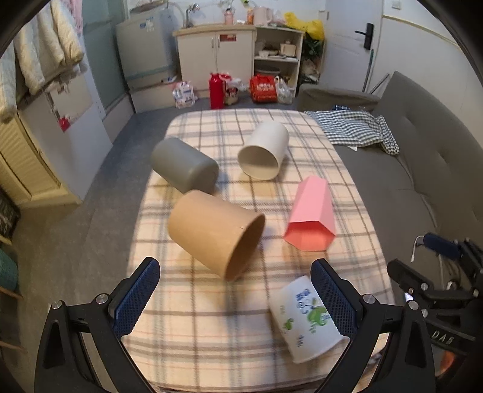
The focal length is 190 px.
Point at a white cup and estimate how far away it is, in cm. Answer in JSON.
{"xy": [262, 154], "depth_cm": 31.3}
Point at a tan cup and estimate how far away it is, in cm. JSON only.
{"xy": [222, 234], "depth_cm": 16.9}
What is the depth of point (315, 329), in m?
0.132
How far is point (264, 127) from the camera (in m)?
0.299
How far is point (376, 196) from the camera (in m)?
0.542
